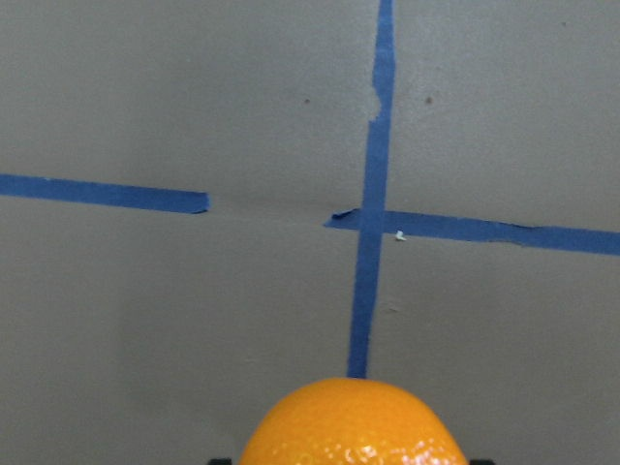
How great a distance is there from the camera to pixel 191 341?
18.9 centimetres

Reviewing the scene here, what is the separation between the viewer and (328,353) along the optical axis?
0.187m

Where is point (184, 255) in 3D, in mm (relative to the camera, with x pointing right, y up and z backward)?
(-55, -11, -195)

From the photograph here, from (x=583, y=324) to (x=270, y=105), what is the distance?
0.164 metres

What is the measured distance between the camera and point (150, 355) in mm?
189

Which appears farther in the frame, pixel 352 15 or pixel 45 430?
pixel 352 15

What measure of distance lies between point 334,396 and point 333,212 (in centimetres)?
8.0

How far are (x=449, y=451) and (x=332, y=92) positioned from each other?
0.152 metres

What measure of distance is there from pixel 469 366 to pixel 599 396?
5.3 centimetres

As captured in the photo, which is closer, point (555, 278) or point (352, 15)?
point (555, 278)

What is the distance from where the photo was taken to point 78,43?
8.37 inches

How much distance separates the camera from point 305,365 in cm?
18.6

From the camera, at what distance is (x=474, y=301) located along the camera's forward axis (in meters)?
0.188

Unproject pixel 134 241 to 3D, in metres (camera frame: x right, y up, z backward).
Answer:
(-0.078, -0.005, -0.197)

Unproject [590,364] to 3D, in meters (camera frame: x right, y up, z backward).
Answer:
(0.114, -0.055, -0.183)

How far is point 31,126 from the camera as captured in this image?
0.679ft

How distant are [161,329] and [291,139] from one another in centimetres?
10.0

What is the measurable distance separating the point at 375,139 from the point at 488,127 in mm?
51

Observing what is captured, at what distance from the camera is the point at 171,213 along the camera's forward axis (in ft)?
0.650

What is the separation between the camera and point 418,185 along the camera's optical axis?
19.6 centimetres
